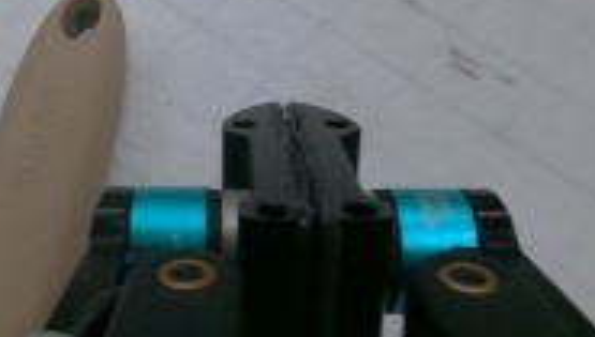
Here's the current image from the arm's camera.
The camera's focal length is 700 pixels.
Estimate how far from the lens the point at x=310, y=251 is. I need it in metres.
0.073

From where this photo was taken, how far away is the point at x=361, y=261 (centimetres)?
7.2

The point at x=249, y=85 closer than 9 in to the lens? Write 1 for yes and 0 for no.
1

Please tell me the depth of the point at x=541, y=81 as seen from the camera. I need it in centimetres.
16.5

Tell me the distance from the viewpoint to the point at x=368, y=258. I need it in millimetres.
73

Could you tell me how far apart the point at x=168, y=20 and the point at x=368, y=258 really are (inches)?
4.3

